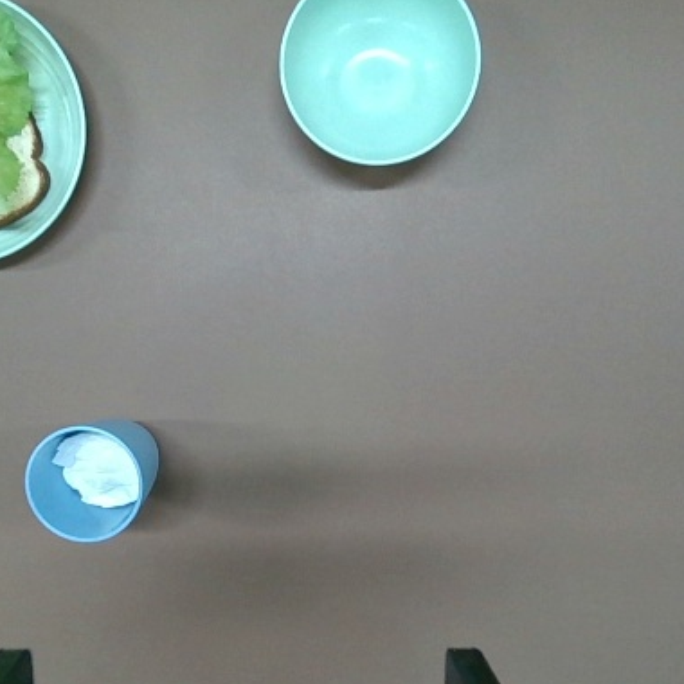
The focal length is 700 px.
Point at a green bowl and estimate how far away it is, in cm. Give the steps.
Pixel: (382, 42)
Edge pixels: (279, 63), (479, 63)
Span in the image = 479 - 279 = 200 px
Physical span ~ 13.4 cm
Distance from the camera = focal length * physical span / span in the image = 700 * 13.4 / 200 = 46.9 cm
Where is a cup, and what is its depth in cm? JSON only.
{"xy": [74, 519], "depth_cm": 49.7}
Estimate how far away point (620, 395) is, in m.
0.54
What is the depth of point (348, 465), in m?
0.55
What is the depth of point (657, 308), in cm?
52.9
